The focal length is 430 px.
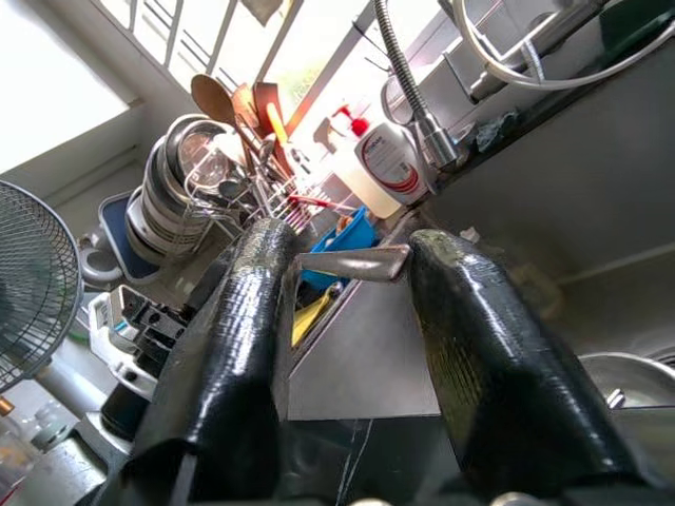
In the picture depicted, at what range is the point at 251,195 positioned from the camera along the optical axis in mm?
774

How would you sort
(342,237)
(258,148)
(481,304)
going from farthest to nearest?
(258,148) > (342,237) > (481,304)

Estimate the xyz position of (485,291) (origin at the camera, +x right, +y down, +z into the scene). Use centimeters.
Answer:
(2.3, 0.7, 6.4)

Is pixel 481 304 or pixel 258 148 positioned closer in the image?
pixel 481 304

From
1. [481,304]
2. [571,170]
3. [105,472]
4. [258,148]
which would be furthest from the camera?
[258,148]

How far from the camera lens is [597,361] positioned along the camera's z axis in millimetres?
402

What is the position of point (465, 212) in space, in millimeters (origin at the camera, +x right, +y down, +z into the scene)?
(195, -51, 626)

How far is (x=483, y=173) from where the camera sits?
0.567 metres

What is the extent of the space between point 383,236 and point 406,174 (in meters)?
0.104

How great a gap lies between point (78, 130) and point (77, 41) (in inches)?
9.22

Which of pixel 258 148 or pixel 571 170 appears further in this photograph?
pixel 258 148

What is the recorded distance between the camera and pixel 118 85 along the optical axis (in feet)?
3.271

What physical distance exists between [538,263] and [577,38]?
287mm

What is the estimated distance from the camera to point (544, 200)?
548 mm

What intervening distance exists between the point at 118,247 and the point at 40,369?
0.497 m

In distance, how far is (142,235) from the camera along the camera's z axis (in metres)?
0.982

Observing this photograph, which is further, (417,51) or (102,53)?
(102,53)

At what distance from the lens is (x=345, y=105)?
664 mm

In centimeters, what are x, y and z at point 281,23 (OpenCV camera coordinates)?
(-10.0, -39.5, 72.9)

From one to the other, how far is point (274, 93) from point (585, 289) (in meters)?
0.636

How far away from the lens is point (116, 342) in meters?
0.226

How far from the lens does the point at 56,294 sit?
625mm

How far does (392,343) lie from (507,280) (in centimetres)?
49.8
